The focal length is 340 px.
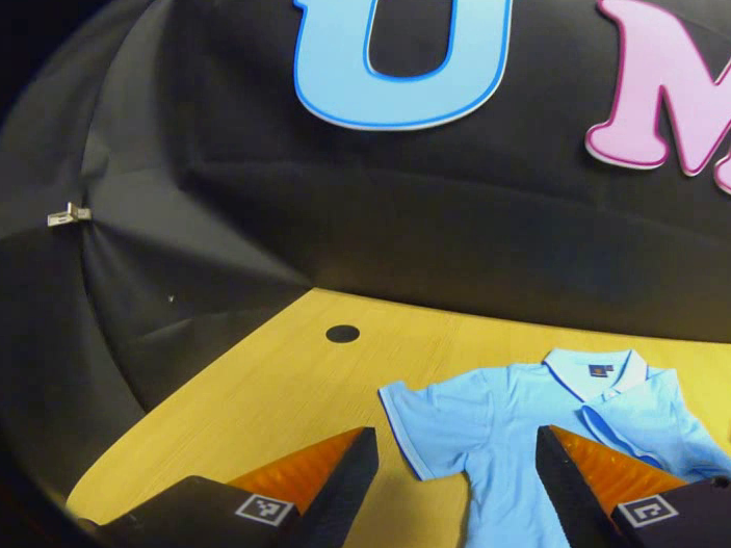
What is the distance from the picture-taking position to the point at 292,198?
49.9 cm

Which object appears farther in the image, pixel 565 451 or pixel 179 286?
pixel 179 286

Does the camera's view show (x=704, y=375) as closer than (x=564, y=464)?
No

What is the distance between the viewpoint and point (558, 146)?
1.047ft

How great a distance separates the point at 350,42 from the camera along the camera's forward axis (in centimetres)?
34.3

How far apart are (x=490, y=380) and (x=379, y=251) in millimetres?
270

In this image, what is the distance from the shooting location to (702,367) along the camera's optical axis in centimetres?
30.0

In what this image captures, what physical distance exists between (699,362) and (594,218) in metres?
0.339

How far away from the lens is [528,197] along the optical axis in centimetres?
37.0

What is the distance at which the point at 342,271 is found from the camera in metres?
0.582

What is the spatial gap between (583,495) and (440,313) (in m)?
0.490

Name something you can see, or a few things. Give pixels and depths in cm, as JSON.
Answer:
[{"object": "light-blue short-sleeved polo shirt", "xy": [523, 443], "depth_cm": 27.3}, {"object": "yellow wooden table", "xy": [284, 391], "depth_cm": 39.3}]

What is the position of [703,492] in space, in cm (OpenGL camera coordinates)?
(8.4, -7.1, -3.4)

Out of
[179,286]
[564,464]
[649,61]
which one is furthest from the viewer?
[179,286]

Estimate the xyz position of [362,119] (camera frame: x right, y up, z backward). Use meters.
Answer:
(-0.017, 0.219, -0.386)

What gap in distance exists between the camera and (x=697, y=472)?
5.81 inches

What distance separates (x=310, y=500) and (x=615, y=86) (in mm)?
478

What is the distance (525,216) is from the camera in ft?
1.274
